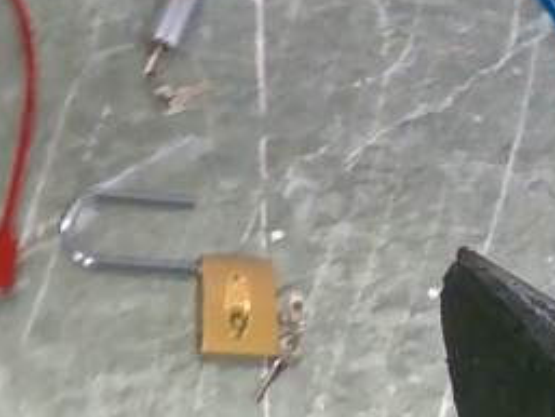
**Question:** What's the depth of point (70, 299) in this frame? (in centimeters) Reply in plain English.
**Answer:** Relative to the camera, point (70, 299) sits at a depth of 52.3 cm.

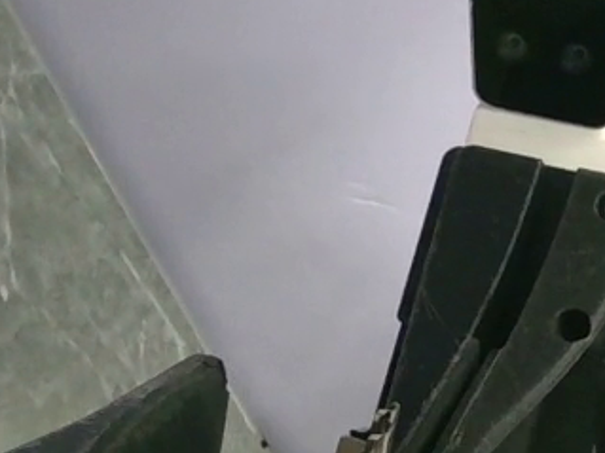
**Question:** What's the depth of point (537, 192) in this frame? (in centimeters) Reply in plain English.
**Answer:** Relative to the camera, point (537, 192) sits at a depth of 19.8 cm.

